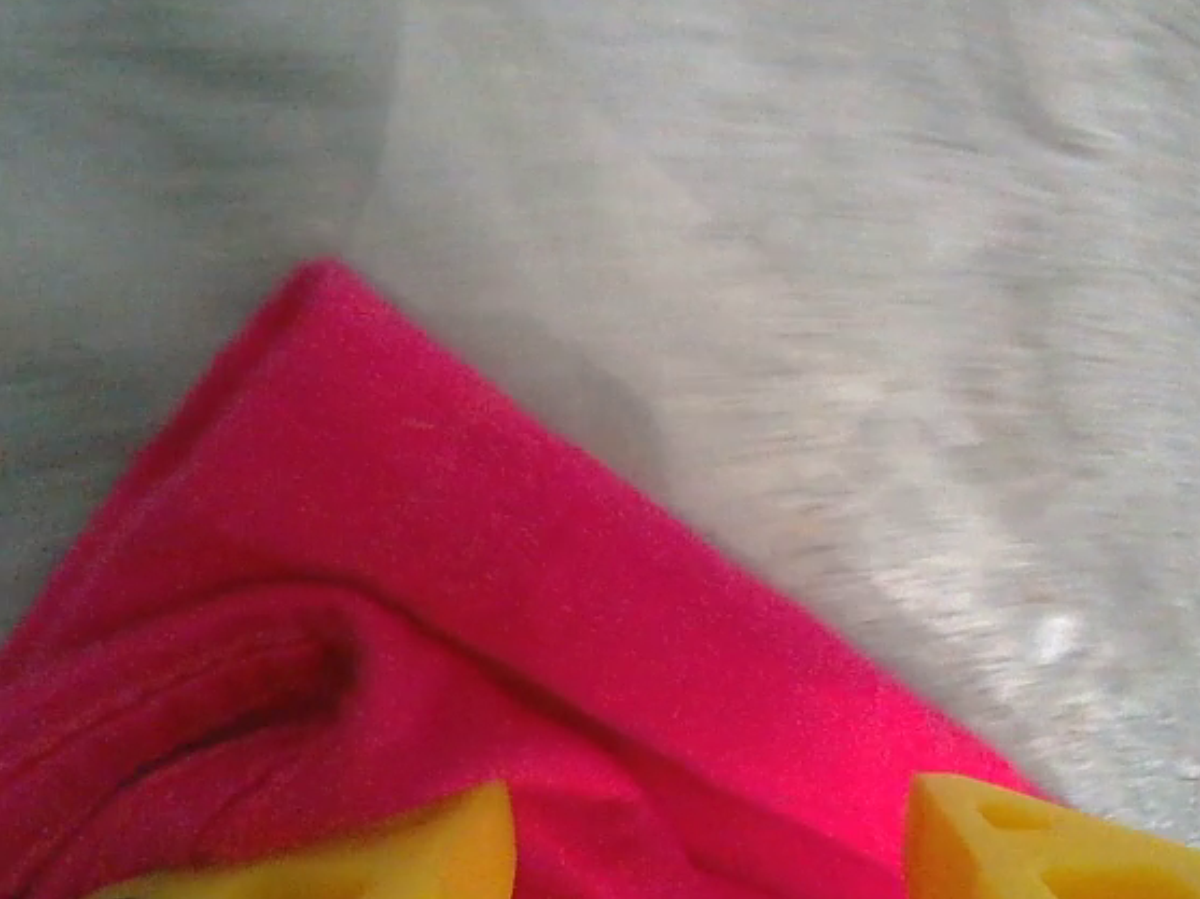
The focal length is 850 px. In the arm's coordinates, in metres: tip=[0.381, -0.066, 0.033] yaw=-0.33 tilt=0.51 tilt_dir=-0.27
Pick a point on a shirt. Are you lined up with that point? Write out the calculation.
Shirt: at (427, 632)
Where the gripper would land: (657, 755)
Error right in the picture ≈ -0.024 m
Error up in the picture ≈ 0.024 m
Picture right, in the arm's axes = (cos(yaw), sin(yaw)) = (cos(-0.33), sin(-0.33)) = (0.946, -0.324)
Picture up, in the arm's axes = (-sin(yaw), cos(yaw)) = (0.324, 0.946)
Move = error right * picture right + error up * picture up = -0.024 * (0.946, -0.324) + 0.024 * (0.324, 0.946) = (-0.015, 0.030) m
New position = tip + move = (0.381, -0.066) + (-0.015, 0.030) = (0.366, -0.036) m
Length of the move = sqrt((-0.015)^2 + 0.030^2) = 0.034 m
Lined up (within 0.02 m)? 0.034 >= 0.02, so no
